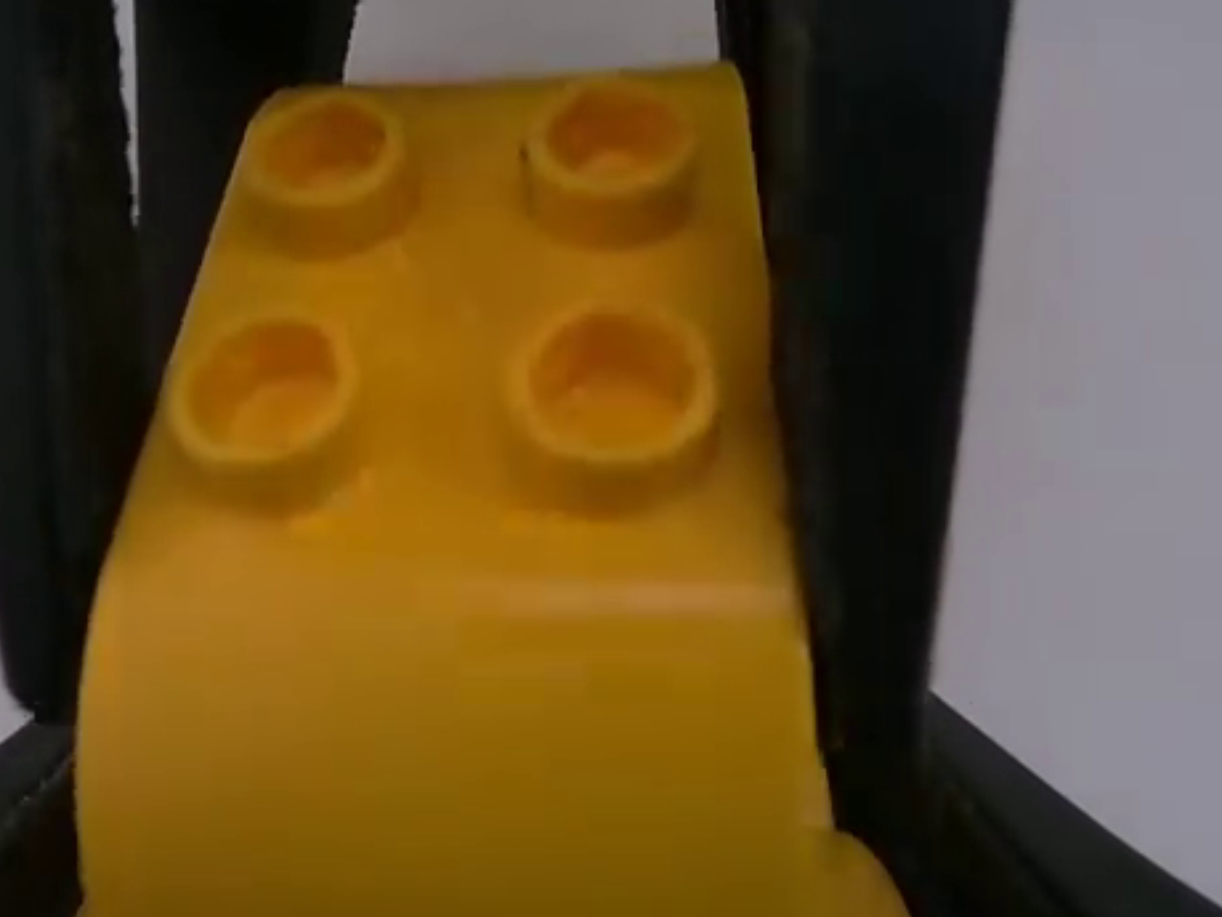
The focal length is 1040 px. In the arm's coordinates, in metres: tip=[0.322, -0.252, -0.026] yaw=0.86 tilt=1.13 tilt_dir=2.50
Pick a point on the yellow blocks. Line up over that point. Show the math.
Yellow blocks: pixel (460, 562)
Spot straight below the gripper: (487, 708)
Error right in the picture ≈ 0.006 m, ignoring height (the point only appears left of the landing spot because of the viewpoint)
Error up in the picture ≈ -0.010 m, ignoring height (the point only appears above the landing spot because of the viewpoint)
Picture right, in the arm's axes = (cos(yaw), sin(yaw)) = (cos(0.86), sin(0.86)) = (0.652, 0.758)
Picture up, in the arm's axes = (-sin(yaw), cos(yaw)) = (-0.758, 0.652)
Move = error right × picture right + error up × picture up = 0.006 × (0.652, 0.758) + (-0.010) × (-0.758, 0.652) = (0.011, -0.002) m
Target = tip + move = (0.322, -0.252) + (0.011, -0.002) = (0.333, -0.254) m
Length of the move = √(0.011² + (-0.002)²) = 0.011 m
Lined up before the move (within 0.02 m)? 0.011 < 0.02, so yes
